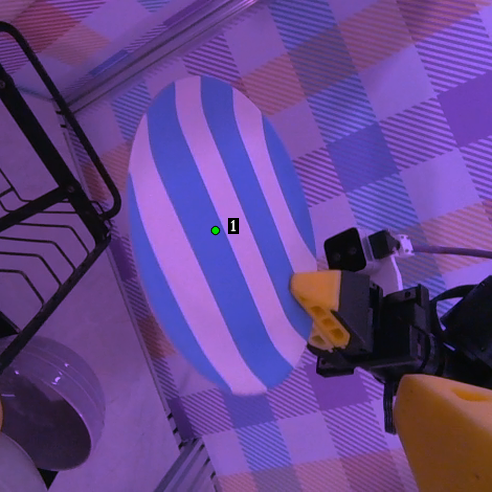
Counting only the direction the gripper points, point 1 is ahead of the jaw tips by 153 millimetres.
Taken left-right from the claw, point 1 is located 13 millimetres right.
